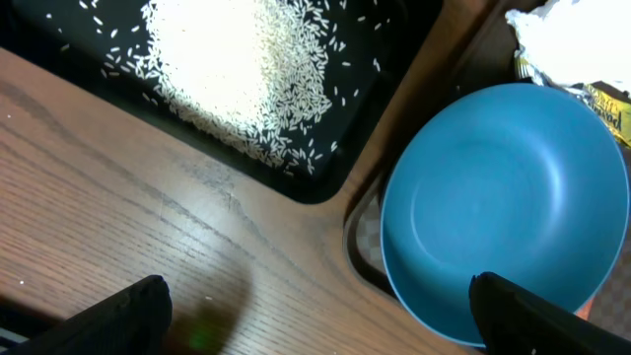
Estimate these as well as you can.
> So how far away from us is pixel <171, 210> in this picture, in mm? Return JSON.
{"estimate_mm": 254}
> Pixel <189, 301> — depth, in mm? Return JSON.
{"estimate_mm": 267}
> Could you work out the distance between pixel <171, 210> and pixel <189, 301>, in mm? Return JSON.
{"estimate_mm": 79}
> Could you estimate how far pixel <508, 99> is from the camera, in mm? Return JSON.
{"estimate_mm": 239}
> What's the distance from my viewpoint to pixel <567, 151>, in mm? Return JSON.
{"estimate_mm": 261}
